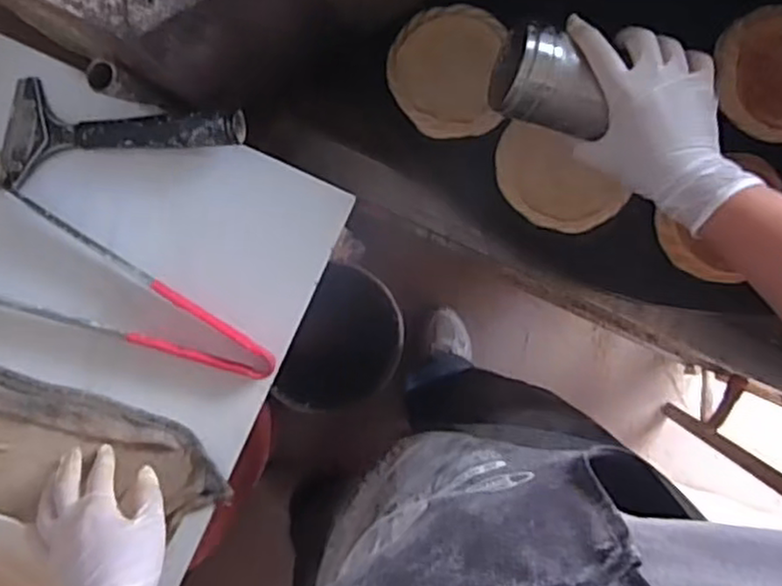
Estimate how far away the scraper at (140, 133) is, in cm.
56.2
